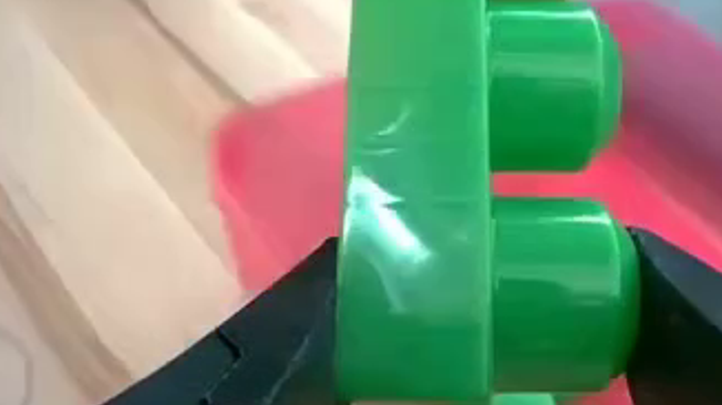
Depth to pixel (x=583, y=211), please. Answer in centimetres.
9.5 cm.
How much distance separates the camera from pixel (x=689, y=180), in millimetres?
It's about 280 mm away.
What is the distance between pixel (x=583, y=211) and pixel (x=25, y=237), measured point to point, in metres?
Roughly 0.209 m in a straight line.
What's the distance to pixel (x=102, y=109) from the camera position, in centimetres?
It's about 29.4 cm away.
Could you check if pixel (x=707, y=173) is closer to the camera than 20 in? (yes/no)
yes
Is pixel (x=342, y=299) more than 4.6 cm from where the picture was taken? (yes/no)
yes
